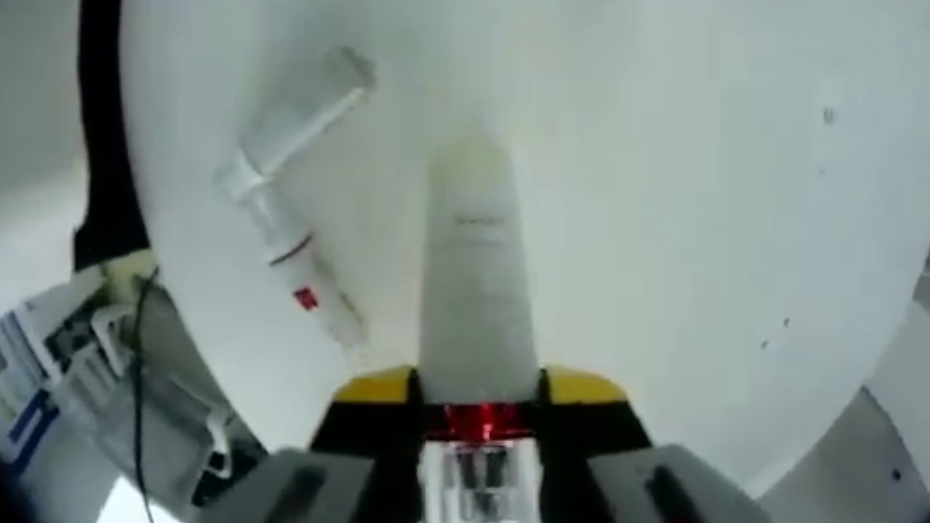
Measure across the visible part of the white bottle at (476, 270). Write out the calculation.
Physical size: about 3.6 cm
Endpoints: (424, 270), (525, 270)
Size in pixels = 525 - 424 = 101 px
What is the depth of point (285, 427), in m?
0.301
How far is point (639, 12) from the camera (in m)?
0.158
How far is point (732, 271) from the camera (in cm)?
21.8
